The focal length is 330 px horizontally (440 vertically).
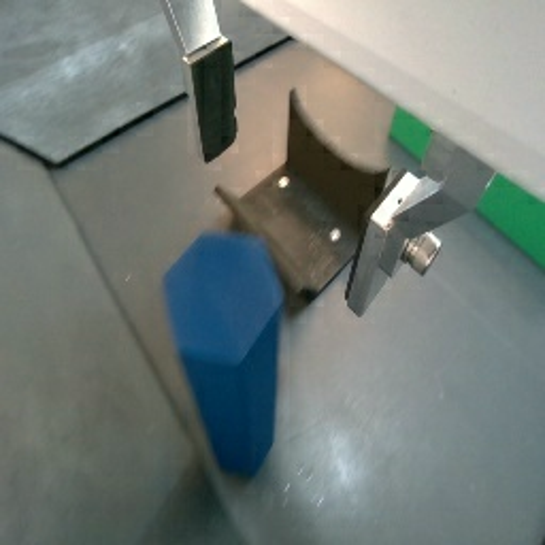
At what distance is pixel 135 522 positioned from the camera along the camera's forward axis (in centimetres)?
18.4

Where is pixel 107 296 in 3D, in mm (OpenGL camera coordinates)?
(-142, -17, -295)

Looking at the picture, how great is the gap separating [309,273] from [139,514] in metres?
0.200

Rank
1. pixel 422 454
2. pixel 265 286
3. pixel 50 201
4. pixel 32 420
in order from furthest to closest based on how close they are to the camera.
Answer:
1. pixel 50 201
2. pixel 422 454
3. pixel 32 420
4. pixel 265 286

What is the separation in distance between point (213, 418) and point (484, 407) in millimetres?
226

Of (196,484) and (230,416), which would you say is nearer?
(230,416)

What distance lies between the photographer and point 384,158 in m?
0.402

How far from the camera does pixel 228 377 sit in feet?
0.437

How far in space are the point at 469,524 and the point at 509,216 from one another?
0.232 meters

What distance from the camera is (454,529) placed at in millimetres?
228

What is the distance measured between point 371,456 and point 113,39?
1.488 ft

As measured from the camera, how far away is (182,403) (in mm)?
268

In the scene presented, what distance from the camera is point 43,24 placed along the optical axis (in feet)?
1.253

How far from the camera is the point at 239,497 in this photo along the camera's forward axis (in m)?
0.237

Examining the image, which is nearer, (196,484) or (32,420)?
(32,420)

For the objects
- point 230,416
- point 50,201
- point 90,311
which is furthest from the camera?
point 50,201

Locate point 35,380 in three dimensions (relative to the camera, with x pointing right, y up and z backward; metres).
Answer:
(-0.144, -0.050, -0.204)

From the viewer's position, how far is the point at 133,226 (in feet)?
1.152

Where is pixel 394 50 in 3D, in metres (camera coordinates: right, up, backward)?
(0.028, 0.036, -0.072)

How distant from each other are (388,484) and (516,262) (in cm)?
22.4

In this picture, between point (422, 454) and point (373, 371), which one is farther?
point (373, 371)

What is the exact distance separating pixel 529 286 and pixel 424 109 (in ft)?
1.092

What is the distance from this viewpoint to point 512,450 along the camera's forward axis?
252 mm
